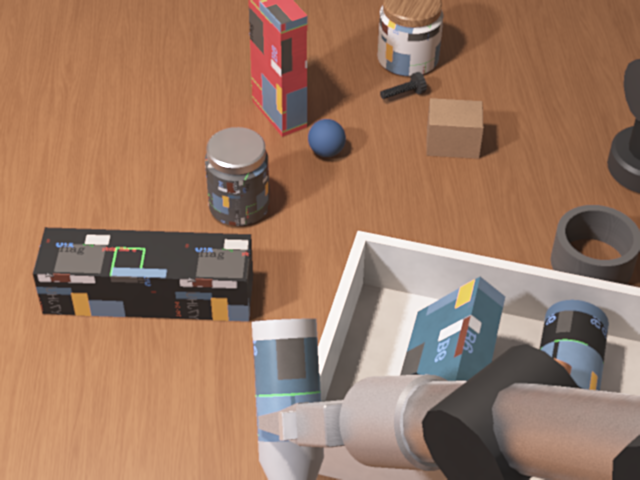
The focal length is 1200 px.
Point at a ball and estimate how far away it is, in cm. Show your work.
Position in the image: (326, 138)
Edges: (308, 138), (345, 138)
Size in the image = 345 - 308 = 37 px
Real size ~ 4.5 cm
Distance from the camera = focal length * real size / size in the image = 1200 * 4.5 / 37 = 145.9 cm
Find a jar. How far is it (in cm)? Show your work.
Position in the image: (410, 35)
Edges: (379, 38), (440, 38)
Size in the image = 440 - 379 = 61 px
Real size ~ 7.9 cm
Distance from the camera = focal length * real size / size in the image = 1200 * 7.9 / 61 = 155.4 cm
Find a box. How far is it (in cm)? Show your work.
Position in the image: (454, 128)
Edges: (453, 156), (456, 100)
Size in the image = sqrt((456 - 453)**2 + (156 - 100)**2) = 56 px
Real size ~ 6.9 cm
Distance from the camera = focal length * real size / size in the image = 1200 * 6.9 / 56 = 147.9 cm
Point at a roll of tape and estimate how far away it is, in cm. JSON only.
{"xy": [600, 230], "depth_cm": 138.9}
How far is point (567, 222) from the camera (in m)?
1.355
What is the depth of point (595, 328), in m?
1.230
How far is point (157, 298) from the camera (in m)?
1.289
